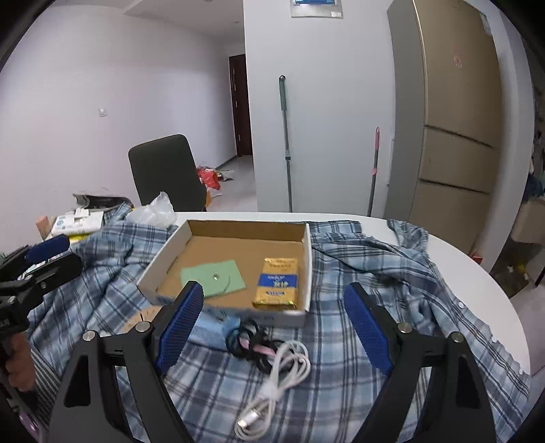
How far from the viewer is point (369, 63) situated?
2.900 feet

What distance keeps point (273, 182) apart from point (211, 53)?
295.9 cm

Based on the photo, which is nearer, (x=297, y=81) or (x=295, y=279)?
(x=295, y=279)

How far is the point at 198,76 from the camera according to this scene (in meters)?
2.358

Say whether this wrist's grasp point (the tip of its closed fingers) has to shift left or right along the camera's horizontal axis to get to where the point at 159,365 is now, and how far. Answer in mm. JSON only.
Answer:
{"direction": "left", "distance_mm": 41}

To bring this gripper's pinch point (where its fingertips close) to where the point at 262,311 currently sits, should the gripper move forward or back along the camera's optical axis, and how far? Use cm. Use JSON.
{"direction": "forward", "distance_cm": 9.3}

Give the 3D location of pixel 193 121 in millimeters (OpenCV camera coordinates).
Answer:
(-1105, -1500, 2534)

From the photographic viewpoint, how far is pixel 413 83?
0.650 meters

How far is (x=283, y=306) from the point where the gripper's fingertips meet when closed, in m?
0.142

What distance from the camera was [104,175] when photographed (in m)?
1.346

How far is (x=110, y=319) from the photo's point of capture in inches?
9.00

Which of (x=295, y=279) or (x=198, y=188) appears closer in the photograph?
(x=295, y=279)

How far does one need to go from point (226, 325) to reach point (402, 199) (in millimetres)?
1140

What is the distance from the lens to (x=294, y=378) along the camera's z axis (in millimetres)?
171

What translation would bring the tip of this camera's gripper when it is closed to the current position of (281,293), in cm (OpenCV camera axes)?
(1.1, 5.1, 13.8)

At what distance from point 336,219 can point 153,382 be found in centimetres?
46.0

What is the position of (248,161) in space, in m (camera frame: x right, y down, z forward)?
(-0.448, -1.268, 3.843)

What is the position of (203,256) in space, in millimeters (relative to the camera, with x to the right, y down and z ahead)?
(-123, 52, 365)

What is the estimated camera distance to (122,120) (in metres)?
1.397

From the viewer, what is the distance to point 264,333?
211mm

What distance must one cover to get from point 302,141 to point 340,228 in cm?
101.8

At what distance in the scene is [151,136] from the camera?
1.839 m

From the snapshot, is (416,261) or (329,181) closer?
(416,261)

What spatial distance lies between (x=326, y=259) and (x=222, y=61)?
13.471 ft

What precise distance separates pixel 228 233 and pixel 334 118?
44.20 inches

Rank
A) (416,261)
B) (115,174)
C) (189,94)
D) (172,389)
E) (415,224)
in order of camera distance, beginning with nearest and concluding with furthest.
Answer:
(172,389)
(416,261)
(415,224)
(115,174)
(189,94)

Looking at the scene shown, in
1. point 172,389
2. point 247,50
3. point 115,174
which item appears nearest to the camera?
point 172,389
